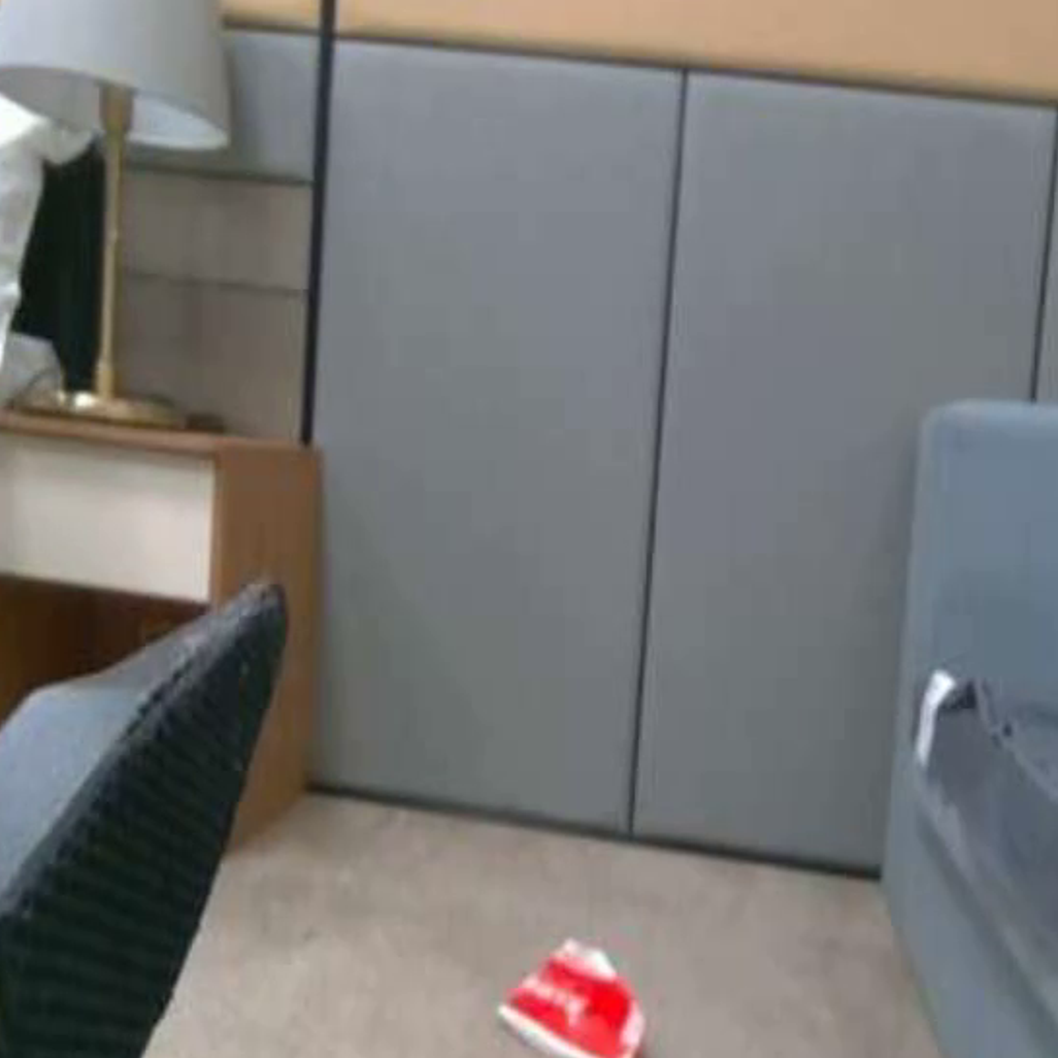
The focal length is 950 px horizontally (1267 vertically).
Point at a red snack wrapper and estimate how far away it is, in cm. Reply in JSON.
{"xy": [575, 1012], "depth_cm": 98.4}
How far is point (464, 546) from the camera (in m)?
1.531
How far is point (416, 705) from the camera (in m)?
1.568
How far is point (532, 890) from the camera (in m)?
1.340
